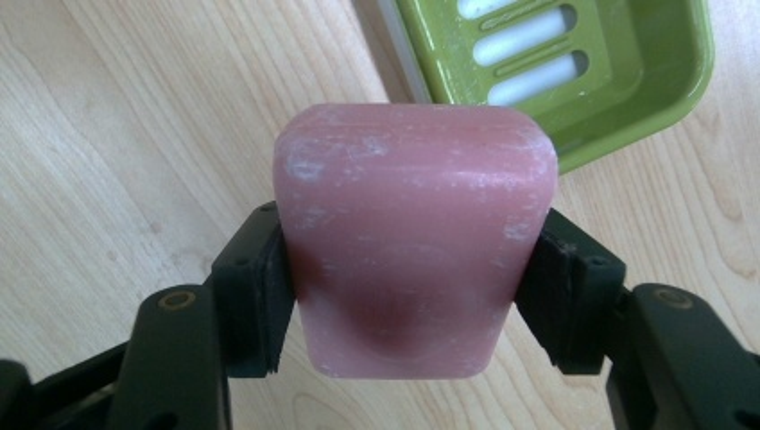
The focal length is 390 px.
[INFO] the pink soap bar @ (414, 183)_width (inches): 1.8
